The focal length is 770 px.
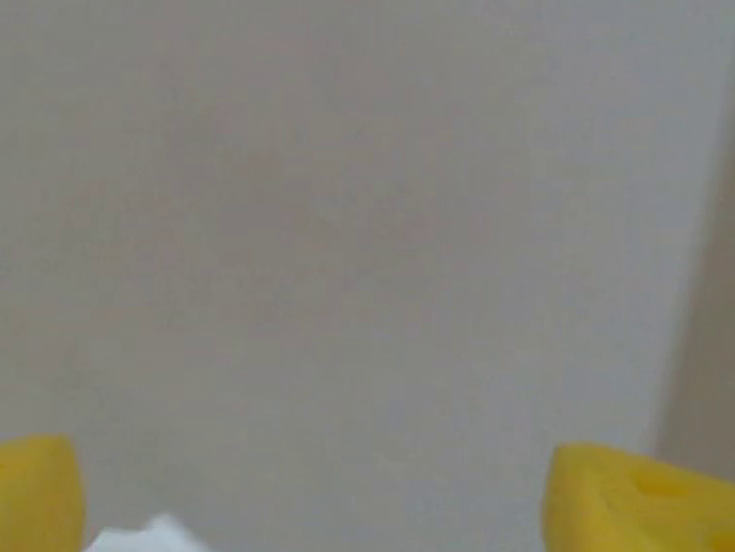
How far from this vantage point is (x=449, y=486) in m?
0.16

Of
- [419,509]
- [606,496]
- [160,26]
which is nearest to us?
[606,496]

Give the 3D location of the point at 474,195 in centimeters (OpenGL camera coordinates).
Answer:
(2.1, 1.6, -15.1)

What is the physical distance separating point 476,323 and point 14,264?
86 mm

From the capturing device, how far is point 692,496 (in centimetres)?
7.9

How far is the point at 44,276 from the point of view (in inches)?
4.96

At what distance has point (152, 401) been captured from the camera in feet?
0.44

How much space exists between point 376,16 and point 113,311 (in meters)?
0.07

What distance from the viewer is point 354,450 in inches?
5.84

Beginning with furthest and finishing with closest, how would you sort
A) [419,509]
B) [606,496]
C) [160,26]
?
[419,509] > [160,26] > [606,496]

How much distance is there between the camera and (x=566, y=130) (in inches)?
6.14

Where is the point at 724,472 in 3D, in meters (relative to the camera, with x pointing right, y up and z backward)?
(0.079, -0.043, -0.178)

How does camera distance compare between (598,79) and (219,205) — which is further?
(598,79)

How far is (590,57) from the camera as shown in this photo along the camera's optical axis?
0.512 feet

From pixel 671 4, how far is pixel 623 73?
18 millimetres

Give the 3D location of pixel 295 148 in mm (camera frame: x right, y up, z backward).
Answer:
(-13, 23, -138)

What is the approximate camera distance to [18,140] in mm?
122

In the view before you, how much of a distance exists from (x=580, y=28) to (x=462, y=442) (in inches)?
3.38

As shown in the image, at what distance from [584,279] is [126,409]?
94 mm

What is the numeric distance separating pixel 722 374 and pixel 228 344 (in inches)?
4.31

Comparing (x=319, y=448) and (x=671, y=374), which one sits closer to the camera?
(x=319, y=448)

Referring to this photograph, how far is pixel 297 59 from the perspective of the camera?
0.14m

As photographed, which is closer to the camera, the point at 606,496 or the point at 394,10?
the point at 606,496
